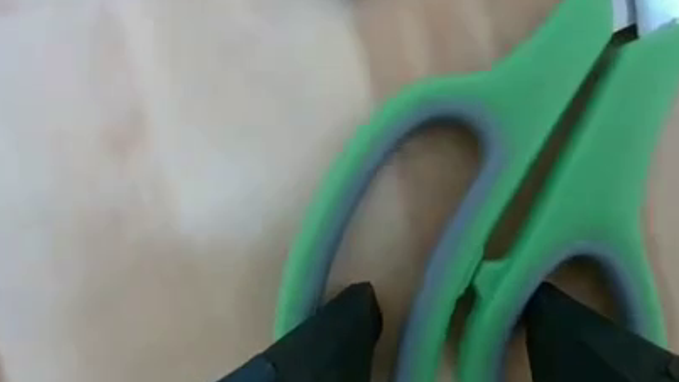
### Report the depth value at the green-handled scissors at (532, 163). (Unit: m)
0.092 m.

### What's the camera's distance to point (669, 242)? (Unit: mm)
87 mm.

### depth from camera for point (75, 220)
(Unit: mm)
Estimated at 99 mm.

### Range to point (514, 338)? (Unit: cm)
Approximately 9.5 cm.

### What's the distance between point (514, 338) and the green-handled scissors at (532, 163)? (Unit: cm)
Best guess: 3.2 cm.

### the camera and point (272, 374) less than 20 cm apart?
yes

